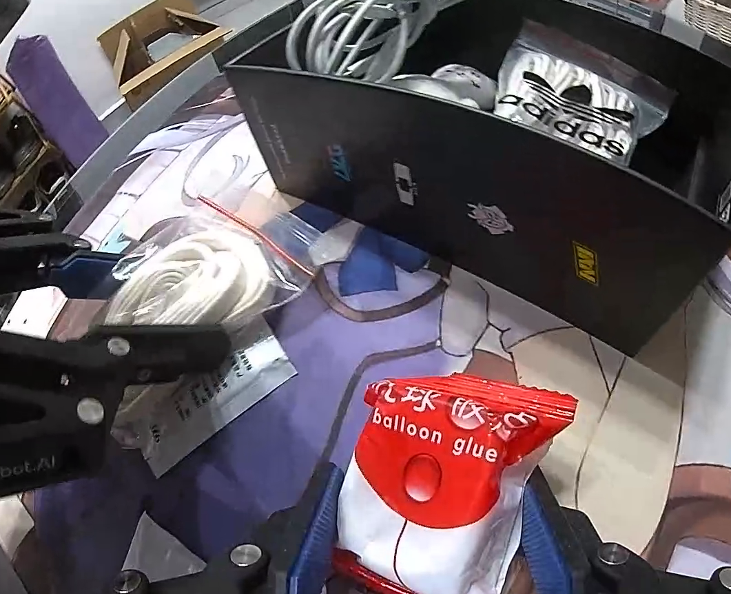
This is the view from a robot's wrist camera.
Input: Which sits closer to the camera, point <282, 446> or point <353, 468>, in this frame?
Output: Point <353, 468>
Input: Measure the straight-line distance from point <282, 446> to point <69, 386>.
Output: 7.6 centimeters
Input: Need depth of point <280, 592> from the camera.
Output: 6.1 centimeters
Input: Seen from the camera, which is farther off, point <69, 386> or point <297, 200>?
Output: Point <297, 200>
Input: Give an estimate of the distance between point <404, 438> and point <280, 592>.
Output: 4.9 centimeters
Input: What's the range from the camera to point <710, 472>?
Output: 10.1 centimeters
